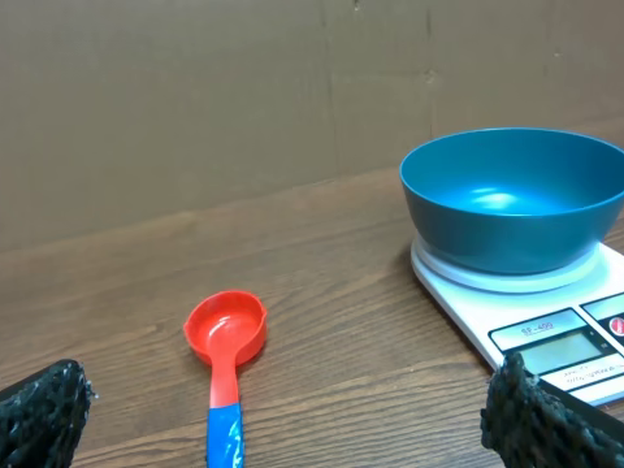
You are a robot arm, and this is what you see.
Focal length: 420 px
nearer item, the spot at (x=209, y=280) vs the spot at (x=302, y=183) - the spot at (x=209, y=280)
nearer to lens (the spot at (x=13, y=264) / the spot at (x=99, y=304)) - the spot at (x=99, y=304)
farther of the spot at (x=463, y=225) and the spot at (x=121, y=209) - the spot at (x=121, y=209)
